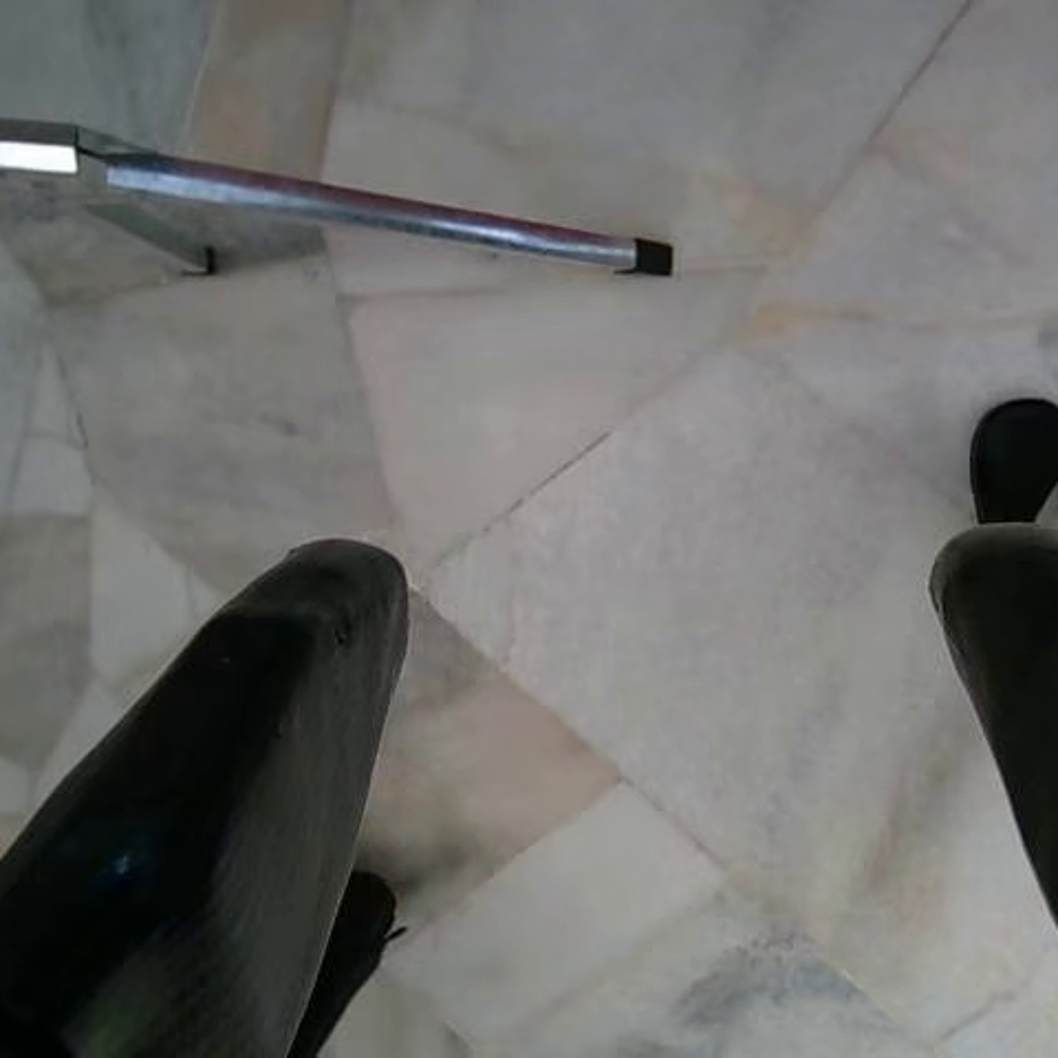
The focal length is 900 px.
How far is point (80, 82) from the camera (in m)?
0.767
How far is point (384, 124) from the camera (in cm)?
68.0
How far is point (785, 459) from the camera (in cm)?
63.5
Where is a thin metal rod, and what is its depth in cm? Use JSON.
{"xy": [155, 175], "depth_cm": 42.2}
